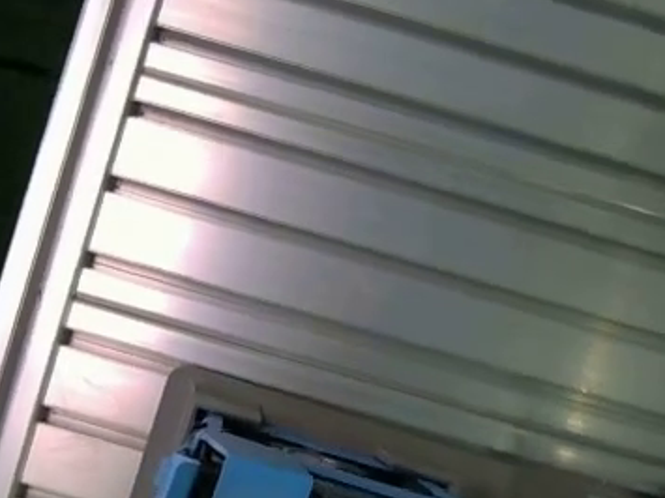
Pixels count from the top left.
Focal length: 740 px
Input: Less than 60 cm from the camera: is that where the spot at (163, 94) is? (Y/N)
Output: Y.
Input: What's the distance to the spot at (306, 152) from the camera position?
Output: 38.0 cm.
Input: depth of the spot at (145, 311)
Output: 36.0 cm.
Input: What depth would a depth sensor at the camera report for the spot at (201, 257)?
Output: 36.7 cm.
